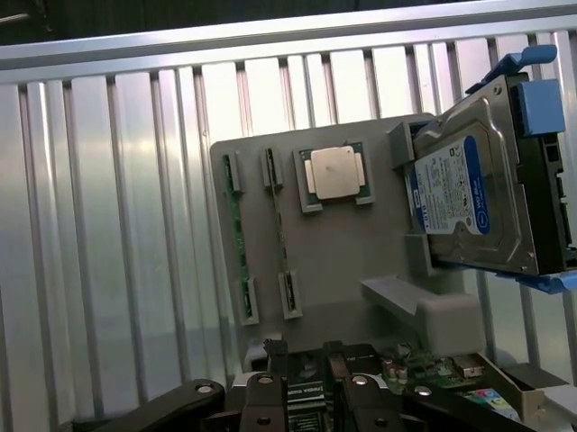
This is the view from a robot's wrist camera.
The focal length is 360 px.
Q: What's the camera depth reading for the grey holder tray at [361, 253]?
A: around 316 mm
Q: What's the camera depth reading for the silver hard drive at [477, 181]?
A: around 206 mm
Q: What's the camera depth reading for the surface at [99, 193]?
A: around 318 mm
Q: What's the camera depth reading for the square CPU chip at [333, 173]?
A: around 304 mm
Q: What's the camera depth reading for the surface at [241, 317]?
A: around 289 mm
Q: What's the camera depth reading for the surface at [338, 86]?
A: around 329 mm
